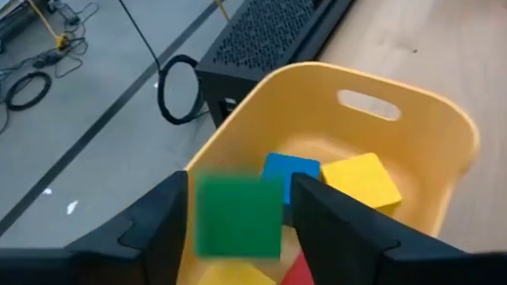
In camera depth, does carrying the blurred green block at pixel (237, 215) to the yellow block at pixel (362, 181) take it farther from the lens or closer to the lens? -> farther
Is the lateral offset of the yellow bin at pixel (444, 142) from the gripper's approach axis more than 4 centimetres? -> yes
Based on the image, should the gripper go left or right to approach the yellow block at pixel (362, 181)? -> right
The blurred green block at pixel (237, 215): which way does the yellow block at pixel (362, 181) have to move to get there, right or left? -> left
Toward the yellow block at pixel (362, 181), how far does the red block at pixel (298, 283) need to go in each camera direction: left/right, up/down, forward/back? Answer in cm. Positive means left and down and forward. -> [-3.7, -4.1, 2.1]
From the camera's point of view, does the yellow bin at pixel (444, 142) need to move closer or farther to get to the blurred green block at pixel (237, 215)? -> closer
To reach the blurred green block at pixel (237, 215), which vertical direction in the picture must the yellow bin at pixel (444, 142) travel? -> down
